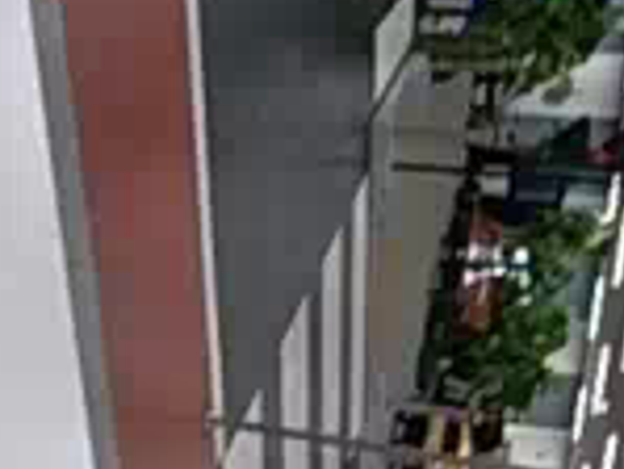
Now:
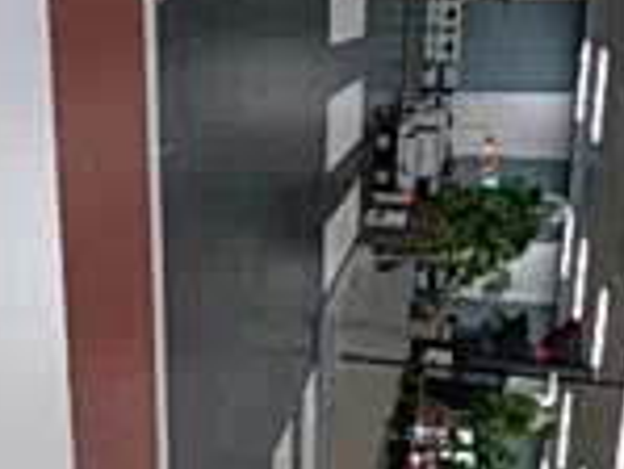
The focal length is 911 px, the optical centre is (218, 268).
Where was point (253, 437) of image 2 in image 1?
[301, 242]
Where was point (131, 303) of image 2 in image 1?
[169, 93]
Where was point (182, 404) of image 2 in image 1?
[226, 202]
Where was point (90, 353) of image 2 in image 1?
[127, 142]
